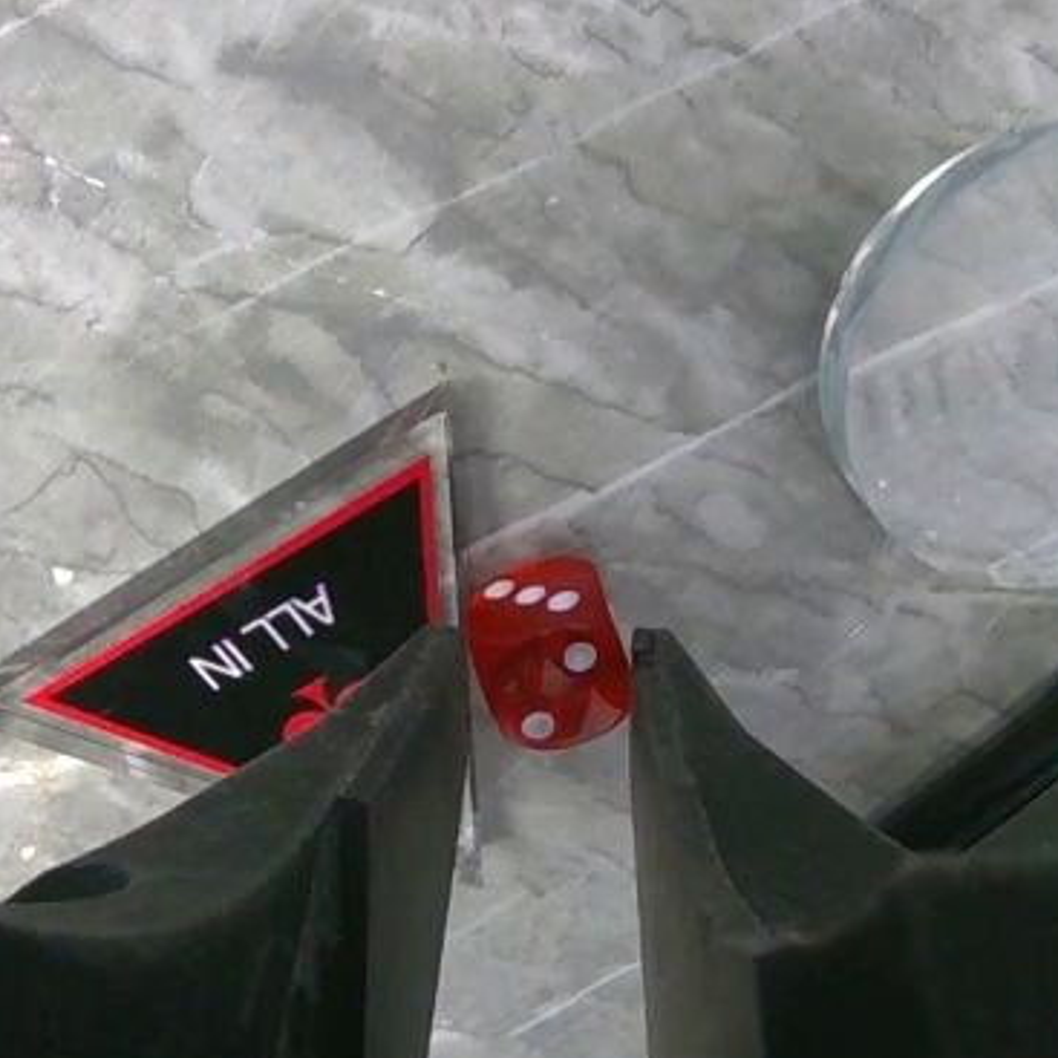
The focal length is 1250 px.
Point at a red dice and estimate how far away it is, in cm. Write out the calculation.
Position in the image: (546, 647)
Edge pixels: (518, 569), (578, 743)
Apparent span = sqrt((578 - 518)**2 + (743 - 569)**2) = 184 px
Physical span ~ 2.4 cm
Distance from the camera = focal length * physical span / apparent span = 1250 * 2.4 / 184 = 16.3 cm
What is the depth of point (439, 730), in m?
0.127
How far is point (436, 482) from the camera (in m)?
0.148
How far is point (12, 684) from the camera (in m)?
0.153
